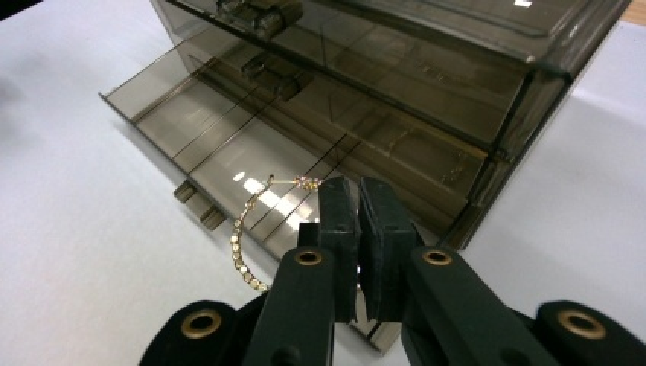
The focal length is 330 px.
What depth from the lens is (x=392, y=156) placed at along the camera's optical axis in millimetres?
147

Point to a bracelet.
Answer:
(246, 243)

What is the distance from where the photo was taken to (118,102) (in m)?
0.220

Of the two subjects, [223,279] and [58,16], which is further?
[58,16]

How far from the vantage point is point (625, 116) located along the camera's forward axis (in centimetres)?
19.3

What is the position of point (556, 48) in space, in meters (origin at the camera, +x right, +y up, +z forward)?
(0.056, 0.032, 0.079)

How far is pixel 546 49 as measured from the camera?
3.10 inches

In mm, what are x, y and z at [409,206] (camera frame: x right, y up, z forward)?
(45, -12, 172)

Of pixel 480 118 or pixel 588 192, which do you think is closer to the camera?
pixel 480 118

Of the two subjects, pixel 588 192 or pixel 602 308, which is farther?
pixel 588 192

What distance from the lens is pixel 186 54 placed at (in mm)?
234

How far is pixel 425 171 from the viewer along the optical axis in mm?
138

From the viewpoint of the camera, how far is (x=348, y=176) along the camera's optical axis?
189 millimetres

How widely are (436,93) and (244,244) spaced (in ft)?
0.399

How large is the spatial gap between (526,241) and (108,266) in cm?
21.6

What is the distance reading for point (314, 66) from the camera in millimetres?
141

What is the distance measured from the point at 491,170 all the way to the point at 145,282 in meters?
0.170

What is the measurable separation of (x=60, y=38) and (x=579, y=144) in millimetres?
444
